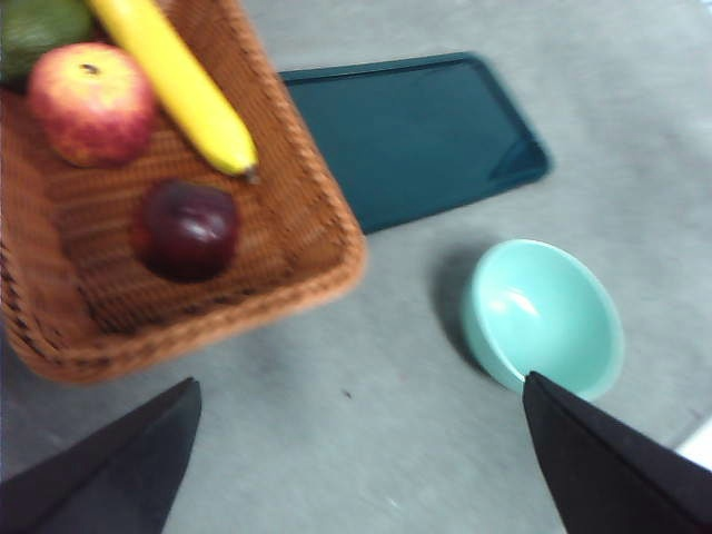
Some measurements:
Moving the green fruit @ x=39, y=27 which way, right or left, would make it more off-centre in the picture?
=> left
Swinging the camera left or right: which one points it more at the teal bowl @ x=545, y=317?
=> right
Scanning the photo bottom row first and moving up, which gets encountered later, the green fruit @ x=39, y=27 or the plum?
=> the green fruit
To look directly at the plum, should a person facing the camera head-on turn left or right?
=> right
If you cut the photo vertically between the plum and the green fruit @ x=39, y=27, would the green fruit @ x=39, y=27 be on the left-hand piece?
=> yes
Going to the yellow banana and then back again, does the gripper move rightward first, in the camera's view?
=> no
